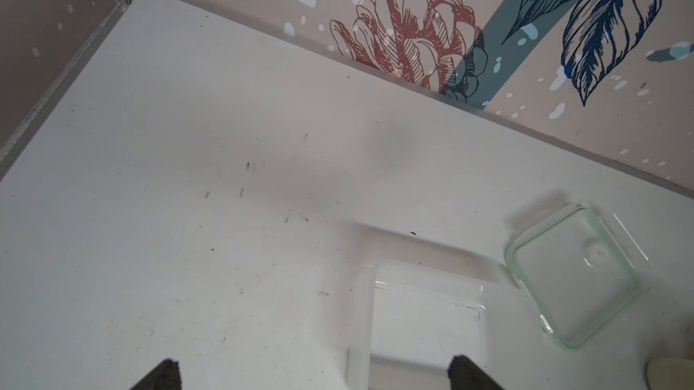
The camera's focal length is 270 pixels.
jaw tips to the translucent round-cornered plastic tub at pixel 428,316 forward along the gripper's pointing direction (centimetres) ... 18.3
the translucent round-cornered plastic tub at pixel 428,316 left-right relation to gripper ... right
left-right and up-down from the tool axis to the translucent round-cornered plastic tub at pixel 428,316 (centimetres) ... right: 14.8; down: 16.4
